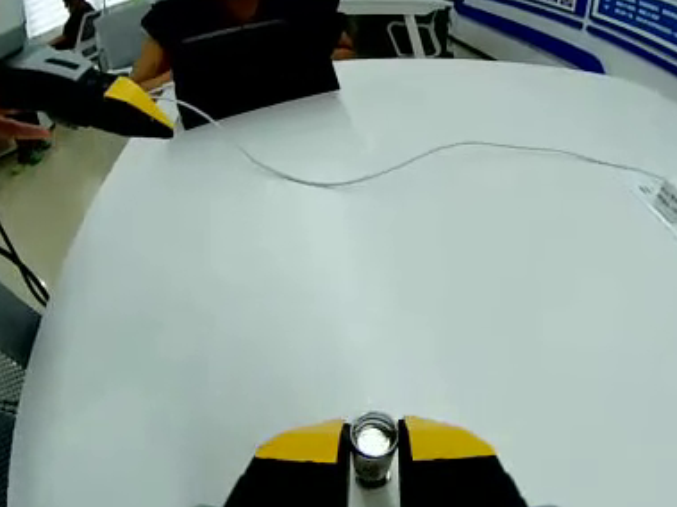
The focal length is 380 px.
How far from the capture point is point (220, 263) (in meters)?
0.26

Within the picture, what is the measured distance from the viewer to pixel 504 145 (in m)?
0.37

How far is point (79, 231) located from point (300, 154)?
23.5cm

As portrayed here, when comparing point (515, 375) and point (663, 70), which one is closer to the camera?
point (515, 375)

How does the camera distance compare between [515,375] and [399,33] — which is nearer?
[515,375]

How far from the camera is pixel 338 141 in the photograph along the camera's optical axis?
0.39m

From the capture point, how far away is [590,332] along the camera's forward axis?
19.9cm

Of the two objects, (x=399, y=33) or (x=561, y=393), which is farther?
(x=399, y=33)

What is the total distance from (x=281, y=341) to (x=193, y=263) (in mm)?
98

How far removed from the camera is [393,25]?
6.132 ft

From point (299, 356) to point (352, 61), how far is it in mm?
582

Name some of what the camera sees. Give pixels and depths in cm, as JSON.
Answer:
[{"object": "end pin", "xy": [374, 441], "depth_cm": 11.5}]

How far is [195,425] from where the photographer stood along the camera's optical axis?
0.17m

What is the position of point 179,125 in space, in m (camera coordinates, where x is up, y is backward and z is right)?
(0.166, -0.448, -0.214)

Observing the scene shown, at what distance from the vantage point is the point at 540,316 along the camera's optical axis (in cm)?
21.3

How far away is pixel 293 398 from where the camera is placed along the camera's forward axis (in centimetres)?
18.5

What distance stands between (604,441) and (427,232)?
0.19 meters

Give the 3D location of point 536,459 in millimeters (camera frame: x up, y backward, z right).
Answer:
(-105, -149, 96)
